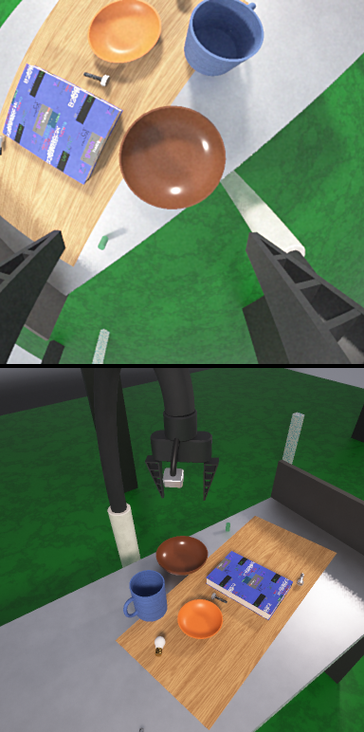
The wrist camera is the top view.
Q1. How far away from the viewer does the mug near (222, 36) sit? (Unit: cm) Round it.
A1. 28

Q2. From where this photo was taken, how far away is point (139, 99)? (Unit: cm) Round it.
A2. 32

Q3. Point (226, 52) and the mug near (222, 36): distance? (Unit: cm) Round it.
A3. 3

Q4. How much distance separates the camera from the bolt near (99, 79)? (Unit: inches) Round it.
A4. 11

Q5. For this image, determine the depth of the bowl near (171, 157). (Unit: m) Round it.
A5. 0.35

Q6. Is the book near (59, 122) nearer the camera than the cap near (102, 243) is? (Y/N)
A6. Y

